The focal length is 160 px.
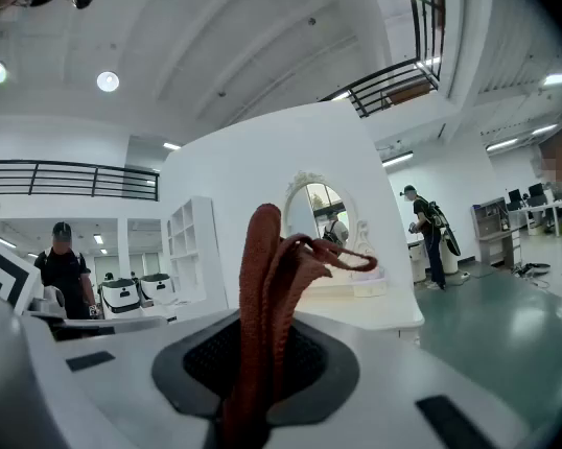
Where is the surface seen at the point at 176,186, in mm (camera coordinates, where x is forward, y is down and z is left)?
(2414, -693, 1851)

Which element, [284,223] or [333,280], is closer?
[333,280]

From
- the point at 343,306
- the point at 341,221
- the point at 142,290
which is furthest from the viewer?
the point at 142,290

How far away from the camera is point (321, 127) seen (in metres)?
1.034

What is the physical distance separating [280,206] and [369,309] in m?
0.876

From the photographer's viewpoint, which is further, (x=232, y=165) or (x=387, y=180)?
(x=232, y=165)

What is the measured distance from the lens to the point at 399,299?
67.4 cm

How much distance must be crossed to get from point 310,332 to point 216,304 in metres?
1.709

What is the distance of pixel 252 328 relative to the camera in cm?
8.2

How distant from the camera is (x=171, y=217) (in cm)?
187.2

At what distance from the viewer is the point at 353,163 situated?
36.07 inches

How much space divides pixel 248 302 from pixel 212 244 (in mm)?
1687

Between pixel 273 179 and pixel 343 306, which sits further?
pixel 273 179

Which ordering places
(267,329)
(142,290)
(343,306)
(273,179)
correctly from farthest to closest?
(142,290) > (273,179) > (343,306) > (267,329)

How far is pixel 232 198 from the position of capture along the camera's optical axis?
152.1 cm

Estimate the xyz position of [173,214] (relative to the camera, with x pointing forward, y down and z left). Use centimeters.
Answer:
(184.9, -13.9, 143.8)

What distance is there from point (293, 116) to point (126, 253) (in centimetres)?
355.6

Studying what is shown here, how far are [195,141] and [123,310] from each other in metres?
2.787

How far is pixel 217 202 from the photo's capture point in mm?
1665

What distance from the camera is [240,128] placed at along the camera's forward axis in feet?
4.947

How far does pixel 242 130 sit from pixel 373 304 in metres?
1.822

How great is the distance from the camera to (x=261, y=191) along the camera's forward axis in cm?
131.0

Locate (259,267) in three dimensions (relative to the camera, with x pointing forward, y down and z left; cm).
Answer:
(9.5, 2.7, 1.3)
